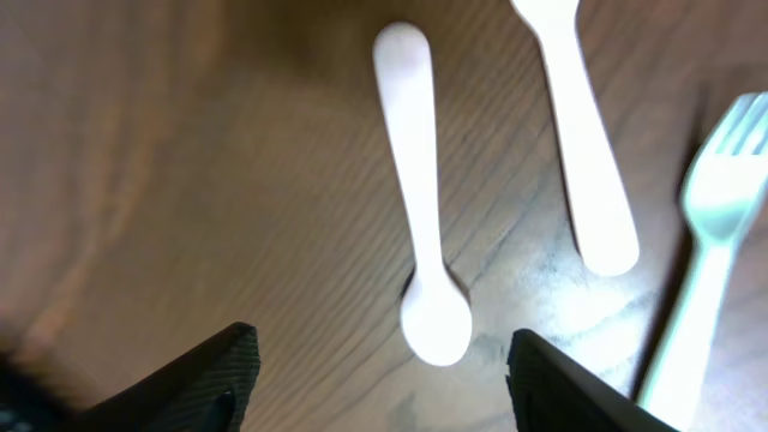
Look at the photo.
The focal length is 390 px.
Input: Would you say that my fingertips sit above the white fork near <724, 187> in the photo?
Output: No
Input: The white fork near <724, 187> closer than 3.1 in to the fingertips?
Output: No
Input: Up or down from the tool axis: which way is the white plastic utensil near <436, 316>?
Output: Down
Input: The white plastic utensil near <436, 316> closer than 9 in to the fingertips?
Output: Yes
